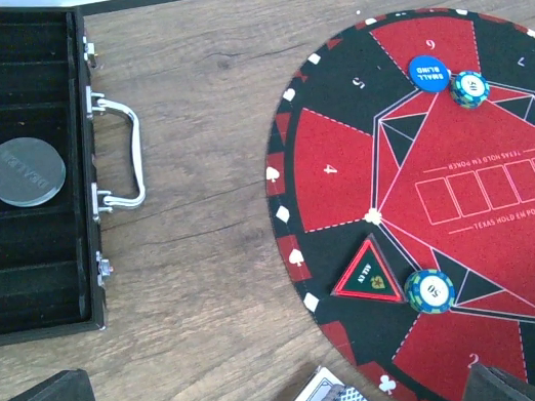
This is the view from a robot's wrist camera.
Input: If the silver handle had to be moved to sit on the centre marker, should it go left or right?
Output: right
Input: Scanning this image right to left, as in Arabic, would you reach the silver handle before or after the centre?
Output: after
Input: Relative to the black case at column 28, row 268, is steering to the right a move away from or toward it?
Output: away from
